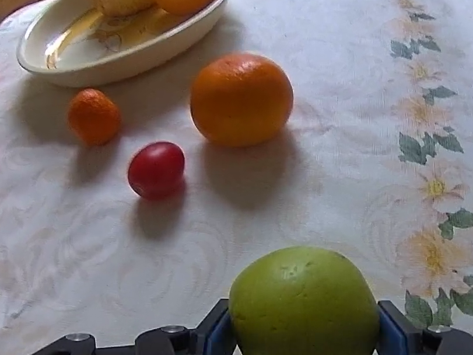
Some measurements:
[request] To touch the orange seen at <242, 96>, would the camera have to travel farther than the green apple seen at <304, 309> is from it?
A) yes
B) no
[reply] A
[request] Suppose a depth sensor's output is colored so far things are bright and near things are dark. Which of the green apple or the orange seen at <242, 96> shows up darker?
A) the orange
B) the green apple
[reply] B
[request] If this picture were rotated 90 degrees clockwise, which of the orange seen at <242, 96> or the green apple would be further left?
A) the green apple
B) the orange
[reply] A
